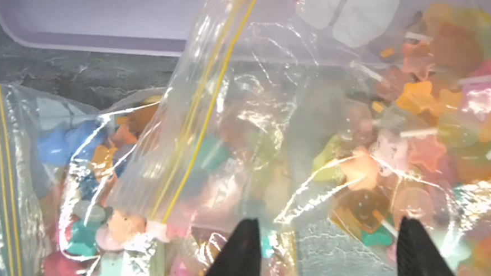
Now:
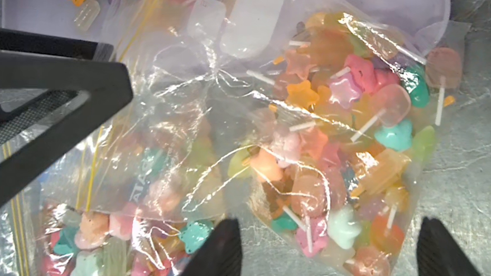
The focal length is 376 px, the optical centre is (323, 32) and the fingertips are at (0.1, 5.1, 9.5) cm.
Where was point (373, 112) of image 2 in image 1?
out of view
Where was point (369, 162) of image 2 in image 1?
out of view
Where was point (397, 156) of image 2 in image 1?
out of view
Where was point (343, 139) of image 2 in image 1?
[466, 153]
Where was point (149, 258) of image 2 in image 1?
[202, 266]
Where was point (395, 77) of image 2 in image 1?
out of view
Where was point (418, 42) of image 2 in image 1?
out of view
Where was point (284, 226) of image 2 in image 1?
[379, 240]
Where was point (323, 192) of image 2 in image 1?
[435, 208]
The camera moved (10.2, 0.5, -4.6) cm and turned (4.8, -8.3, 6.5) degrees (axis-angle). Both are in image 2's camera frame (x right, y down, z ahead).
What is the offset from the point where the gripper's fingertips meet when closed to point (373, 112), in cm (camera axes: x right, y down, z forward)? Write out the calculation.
Same point in image 1: out of view, so can't triangulate
Estimated depth ≈ 22.5 cm
Right of the camera ≈ 3.0 cm
Down from the camera ≈ 4.5 cm
From the fingertips = (right, down, depth) - fingertips = (3.0, 4.5, 22.5) - (0.1, 5.1, 9.5) = (2.9, -0.6, 13.0) cm
Between the fingers? no
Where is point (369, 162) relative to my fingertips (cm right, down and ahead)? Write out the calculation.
Same point in image 1: out of view, so can't triangulate
Estimated depth ≈ 23.0 cm
Right of the camera ≈ 2.8 cm
Down from the camera ≈ 7.4 cm
From the fingertips = (right, down, depth) - fingertips = (2.8, 7.4, 23.0) - (0.1, 5.1, 9.5) = (2.7, 2.3, 13.5) cm
Between the fingers? no
